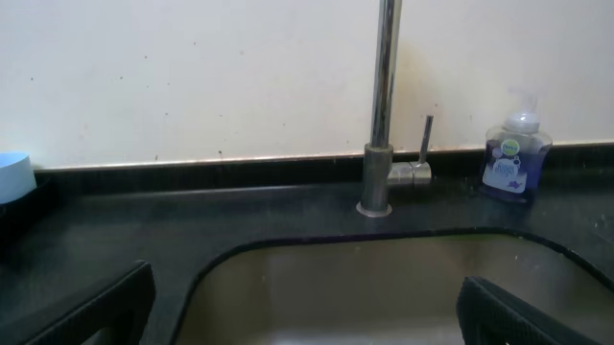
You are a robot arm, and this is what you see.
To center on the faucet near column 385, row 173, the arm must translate right.
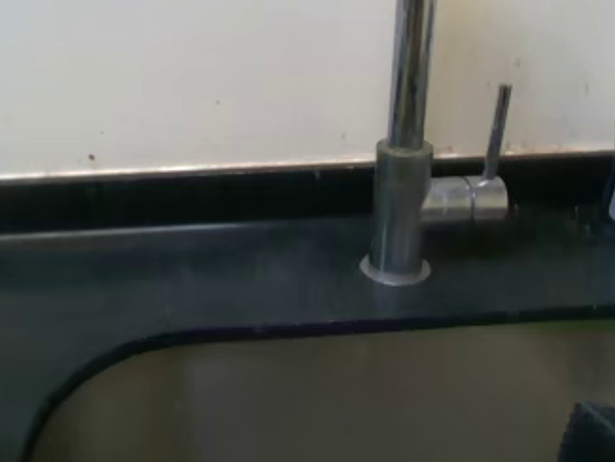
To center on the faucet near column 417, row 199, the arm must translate right.
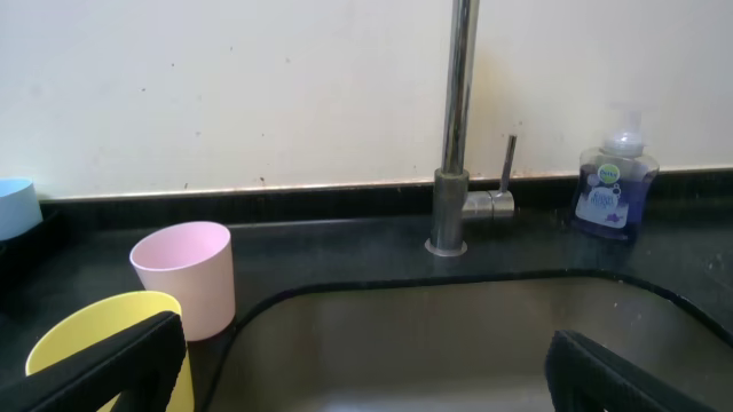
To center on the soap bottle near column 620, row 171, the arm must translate right.
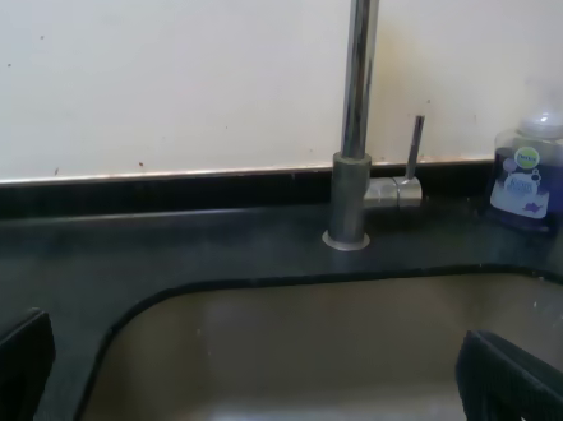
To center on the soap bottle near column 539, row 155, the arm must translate right.
